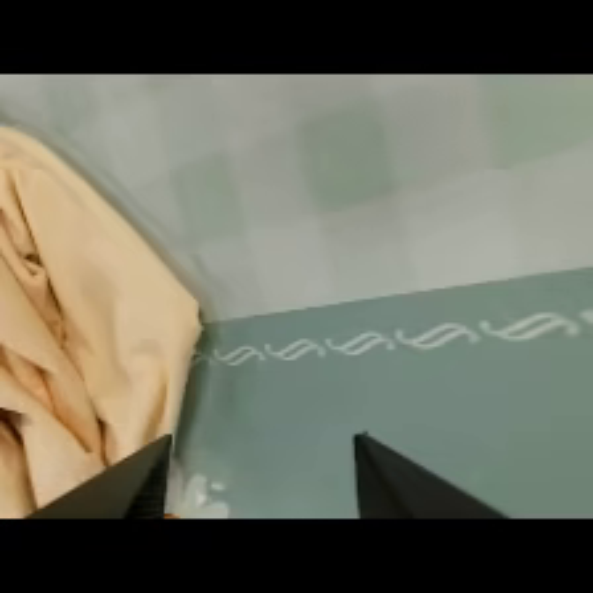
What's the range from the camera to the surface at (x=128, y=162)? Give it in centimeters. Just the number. 32.0
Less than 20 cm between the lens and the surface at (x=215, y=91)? no
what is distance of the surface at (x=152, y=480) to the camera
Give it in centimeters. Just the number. 16.8
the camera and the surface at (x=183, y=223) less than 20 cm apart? no
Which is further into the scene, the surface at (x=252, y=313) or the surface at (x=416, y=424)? surface at (x=252, y=313)
